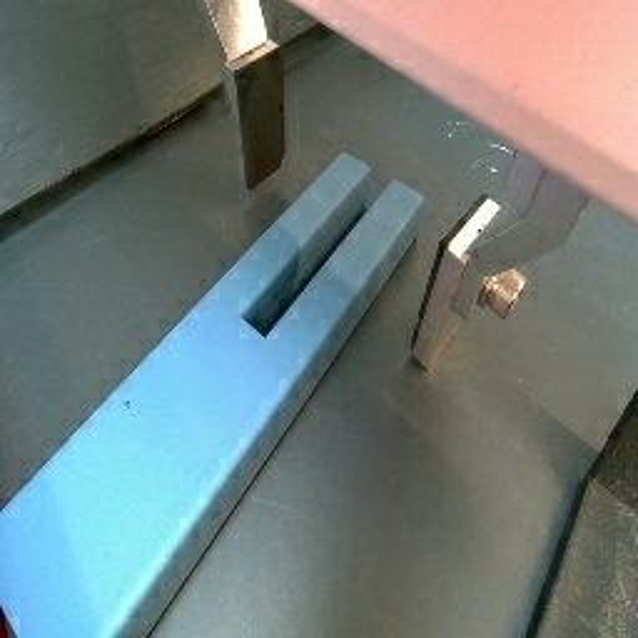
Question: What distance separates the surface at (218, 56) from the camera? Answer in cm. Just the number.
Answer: 20.9

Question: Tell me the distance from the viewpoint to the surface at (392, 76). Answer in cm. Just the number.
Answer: 22.8

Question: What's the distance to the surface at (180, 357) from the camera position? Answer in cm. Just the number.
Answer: 11.4

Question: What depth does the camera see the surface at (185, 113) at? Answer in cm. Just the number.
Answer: 21.0

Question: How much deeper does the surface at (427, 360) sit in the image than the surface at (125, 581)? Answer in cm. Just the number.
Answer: 4.1

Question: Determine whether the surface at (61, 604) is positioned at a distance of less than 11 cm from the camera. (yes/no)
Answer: Yes.

